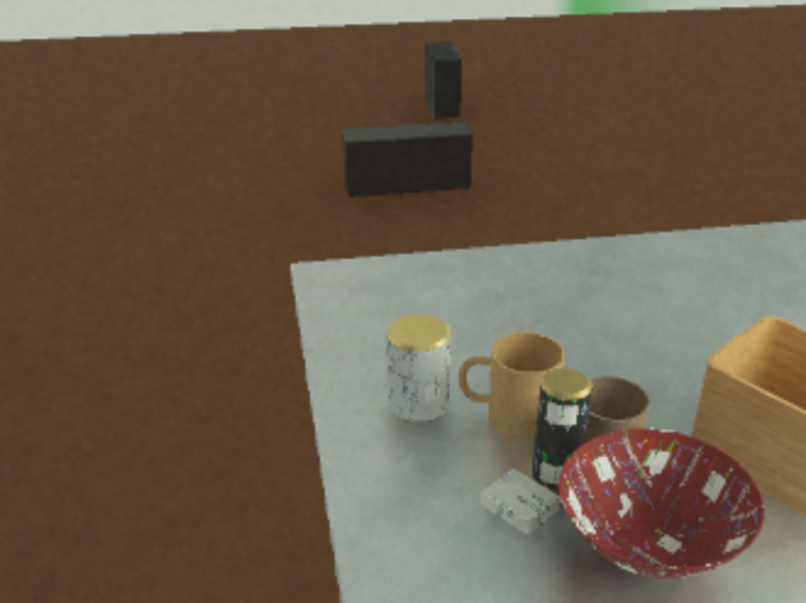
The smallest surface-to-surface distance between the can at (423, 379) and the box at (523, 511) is 13.4 cm.
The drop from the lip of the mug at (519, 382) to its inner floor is 8.8 cm.
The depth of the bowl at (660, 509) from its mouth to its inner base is 7.7 cm.
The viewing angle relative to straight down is 58 degrees.
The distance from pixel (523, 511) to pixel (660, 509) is 14.6 cm.
